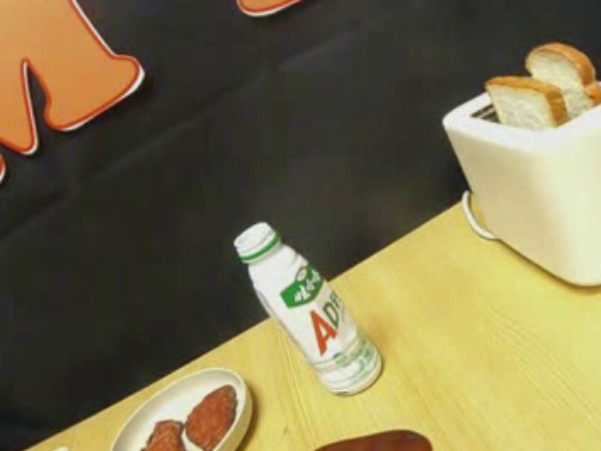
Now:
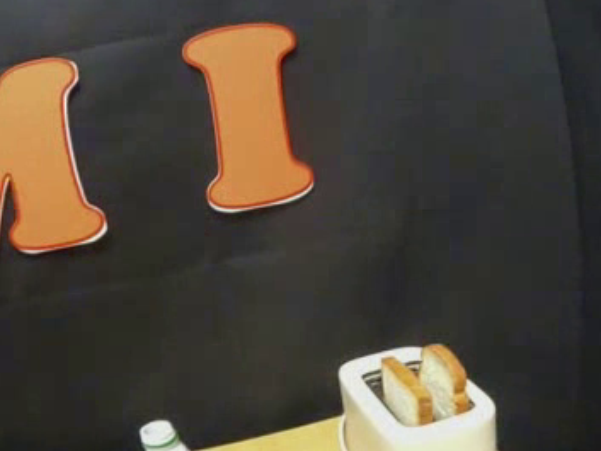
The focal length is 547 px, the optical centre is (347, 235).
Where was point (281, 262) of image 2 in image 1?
[343, 57]
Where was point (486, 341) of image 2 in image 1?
hidden
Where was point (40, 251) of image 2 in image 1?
[82, 122]
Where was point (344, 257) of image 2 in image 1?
[408, 36]
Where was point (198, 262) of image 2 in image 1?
[253, 76]
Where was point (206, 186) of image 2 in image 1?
out of view
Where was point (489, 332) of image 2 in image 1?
hidden
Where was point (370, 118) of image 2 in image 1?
out of view
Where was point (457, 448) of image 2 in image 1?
out of view
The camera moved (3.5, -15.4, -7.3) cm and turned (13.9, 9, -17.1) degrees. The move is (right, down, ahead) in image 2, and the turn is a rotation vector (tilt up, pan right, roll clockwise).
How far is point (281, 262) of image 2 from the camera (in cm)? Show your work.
Match in image 1: (343, 57)
Lens distortion: too large to triangulate
Estimated depth ~ 82.8 cm
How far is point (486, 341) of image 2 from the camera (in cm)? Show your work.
Match in image 1: hidden, so can't triangulate
Estimated depth ~ 93.4 cm
